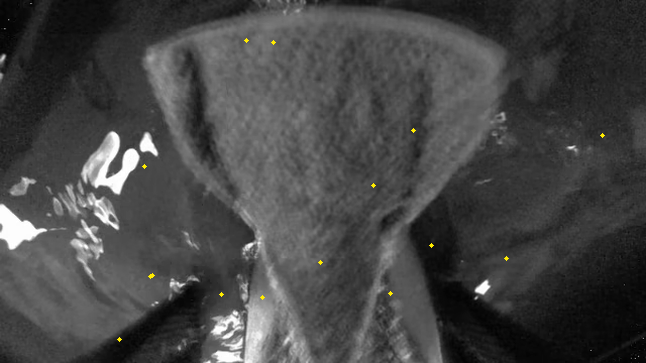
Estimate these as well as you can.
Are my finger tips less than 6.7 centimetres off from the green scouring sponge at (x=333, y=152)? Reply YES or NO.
YES

